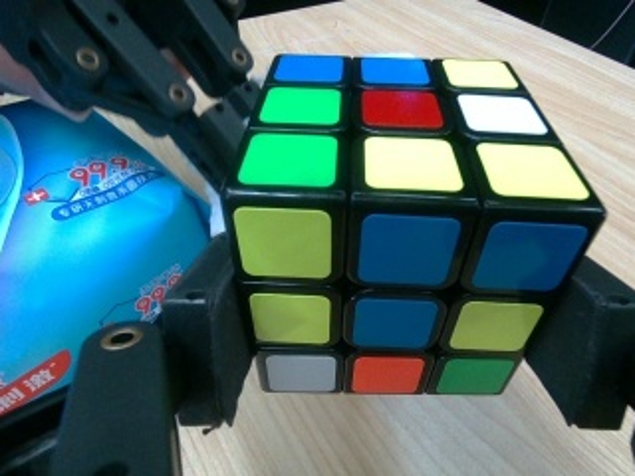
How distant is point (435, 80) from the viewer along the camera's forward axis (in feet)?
0.28

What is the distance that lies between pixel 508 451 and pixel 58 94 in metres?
0.19

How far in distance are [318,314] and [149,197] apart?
0.11 metres

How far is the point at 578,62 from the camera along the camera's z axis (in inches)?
15.27

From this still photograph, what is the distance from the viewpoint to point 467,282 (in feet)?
0.21

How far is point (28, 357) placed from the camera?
0.14 metres

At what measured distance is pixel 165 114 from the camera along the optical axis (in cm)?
11.9

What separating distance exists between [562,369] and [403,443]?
0.11 metres

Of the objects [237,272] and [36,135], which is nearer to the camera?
[237,272]

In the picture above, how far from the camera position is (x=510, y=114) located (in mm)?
71

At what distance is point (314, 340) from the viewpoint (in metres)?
0.08

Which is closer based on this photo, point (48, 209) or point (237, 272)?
point (237, 272)

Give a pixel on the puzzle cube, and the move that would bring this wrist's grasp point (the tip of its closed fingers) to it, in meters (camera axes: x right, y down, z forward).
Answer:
(407, 223), offset (-0.003, -0.011, -0.054)

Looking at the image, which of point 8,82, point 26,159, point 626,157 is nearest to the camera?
point 8,82

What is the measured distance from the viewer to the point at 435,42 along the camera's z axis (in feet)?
1.36

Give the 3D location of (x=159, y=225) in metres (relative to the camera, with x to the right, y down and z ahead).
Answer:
(-0.057, -0.005, 0.158)

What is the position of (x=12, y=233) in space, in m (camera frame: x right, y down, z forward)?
(-0.097, -0.002, 0.142)
